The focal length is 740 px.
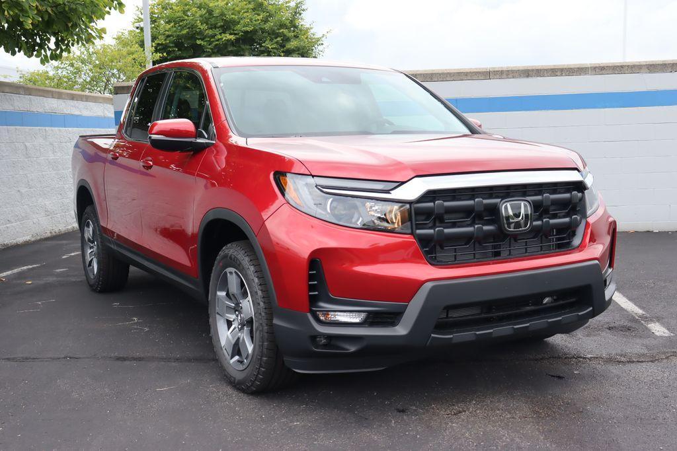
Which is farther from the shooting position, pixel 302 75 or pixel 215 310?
pixel 302 75

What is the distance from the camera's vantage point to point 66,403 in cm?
383

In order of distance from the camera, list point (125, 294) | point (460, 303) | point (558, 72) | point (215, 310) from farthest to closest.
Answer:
point (558, 72) > point (125, 294) > point (215, 310) > point (460, 303)

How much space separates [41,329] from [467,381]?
3.13m

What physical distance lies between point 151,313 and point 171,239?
1334 mm

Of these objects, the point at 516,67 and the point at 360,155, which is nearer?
the point at 360,155

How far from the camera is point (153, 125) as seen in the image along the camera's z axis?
4.20 m

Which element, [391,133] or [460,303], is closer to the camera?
[460,303]

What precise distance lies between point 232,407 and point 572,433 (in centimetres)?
163

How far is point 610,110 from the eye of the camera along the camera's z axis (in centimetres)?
965

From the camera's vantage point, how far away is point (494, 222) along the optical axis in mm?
3396

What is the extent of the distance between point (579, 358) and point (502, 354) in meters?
0.44

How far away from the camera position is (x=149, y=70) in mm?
5707

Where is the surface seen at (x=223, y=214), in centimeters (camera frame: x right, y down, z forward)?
(-60, -5, 381)

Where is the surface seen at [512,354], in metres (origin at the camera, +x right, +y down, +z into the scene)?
(1.05, 0.78, 4.46)

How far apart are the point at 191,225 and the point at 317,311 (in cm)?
128

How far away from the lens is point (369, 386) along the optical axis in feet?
13.0

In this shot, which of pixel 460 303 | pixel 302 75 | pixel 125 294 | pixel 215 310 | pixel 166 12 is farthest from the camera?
pixel 166 12

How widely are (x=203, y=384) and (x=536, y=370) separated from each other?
186 centimetres

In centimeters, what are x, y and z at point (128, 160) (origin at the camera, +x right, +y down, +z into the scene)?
(-150, -47, 529)

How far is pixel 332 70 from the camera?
4980 mm

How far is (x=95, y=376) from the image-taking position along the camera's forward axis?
13.9ft

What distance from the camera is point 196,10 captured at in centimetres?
3656
